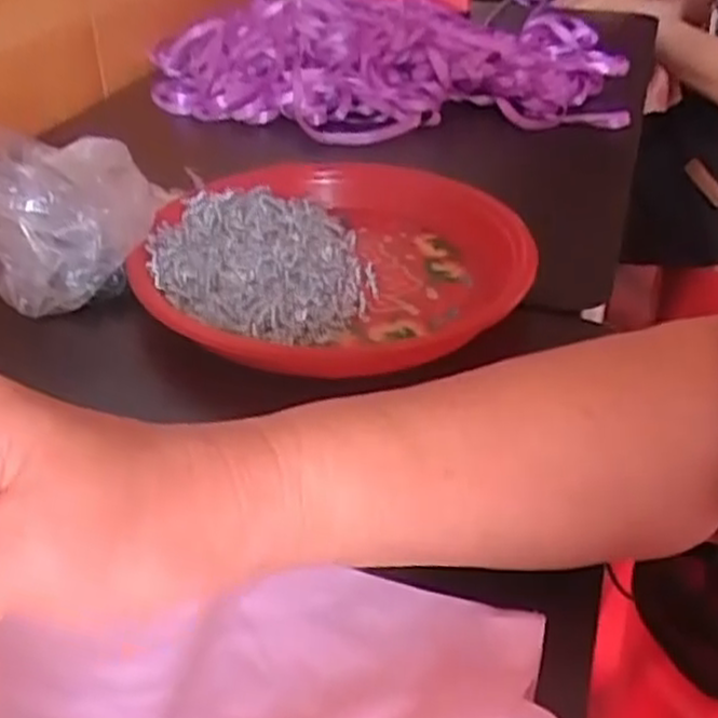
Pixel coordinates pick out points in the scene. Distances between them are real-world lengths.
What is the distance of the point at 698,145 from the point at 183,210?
2.698ft

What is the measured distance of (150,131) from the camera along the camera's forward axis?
0.813 meters

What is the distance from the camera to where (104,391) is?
50.5 cm

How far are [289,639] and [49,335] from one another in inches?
11.87

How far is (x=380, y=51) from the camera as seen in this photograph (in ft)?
2.672

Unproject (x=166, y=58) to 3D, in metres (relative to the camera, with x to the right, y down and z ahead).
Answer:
(-0.203, -0.316, 0.906)

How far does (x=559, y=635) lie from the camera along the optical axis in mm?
309

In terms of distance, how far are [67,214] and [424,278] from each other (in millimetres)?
213

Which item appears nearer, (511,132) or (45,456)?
(45,456)

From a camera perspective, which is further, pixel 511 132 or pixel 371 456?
pixel 511 132

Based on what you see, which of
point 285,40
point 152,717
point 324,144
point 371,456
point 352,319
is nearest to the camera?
point 371,456

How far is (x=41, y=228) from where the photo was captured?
46.4 cm

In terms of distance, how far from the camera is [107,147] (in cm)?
56.3

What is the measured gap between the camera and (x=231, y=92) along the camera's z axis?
0.791m

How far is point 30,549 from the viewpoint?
0.193m

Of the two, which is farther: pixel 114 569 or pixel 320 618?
pixel 320 618

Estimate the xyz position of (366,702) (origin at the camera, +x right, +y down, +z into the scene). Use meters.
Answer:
(0.003, 0.114, 0.280)

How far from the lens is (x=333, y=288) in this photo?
51.2cm

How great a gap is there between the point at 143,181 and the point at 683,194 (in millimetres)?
896

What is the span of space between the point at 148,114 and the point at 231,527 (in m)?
0.659

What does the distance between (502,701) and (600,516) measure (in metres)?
0.074

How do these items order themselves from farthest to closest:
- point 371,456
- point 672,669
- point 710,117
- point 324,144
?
point 710,117, point 324,144, point 672,669, point 371,456

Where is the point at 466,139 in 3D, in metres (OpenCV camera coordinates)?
(0.098, -0.199, 0.779)
